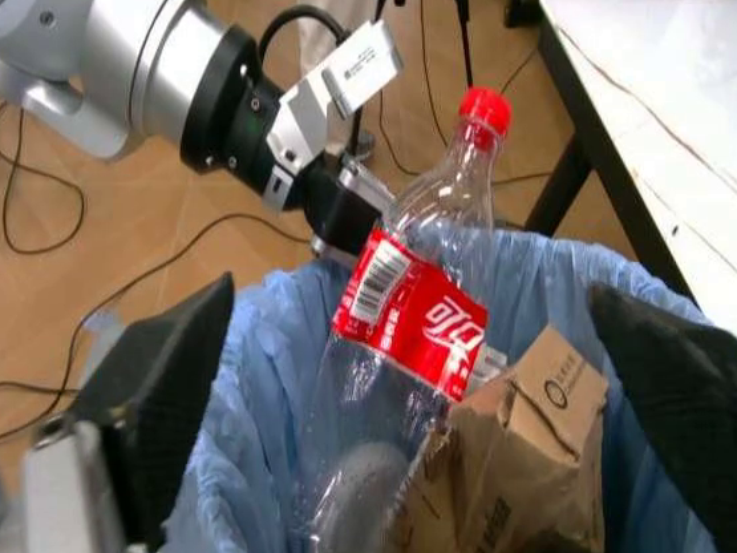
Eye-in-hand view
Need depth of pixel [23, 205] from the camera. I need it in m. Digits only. 1.419
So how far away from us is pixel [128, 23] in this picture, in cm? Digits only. 22.1
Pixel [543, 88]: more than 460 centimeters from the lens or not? no
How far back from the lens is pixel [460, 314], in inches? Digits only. 9.2
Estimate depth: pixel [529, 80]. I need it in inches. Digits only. 78.6
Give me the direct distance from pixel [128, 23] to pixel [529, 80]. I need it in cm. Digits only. 205.8
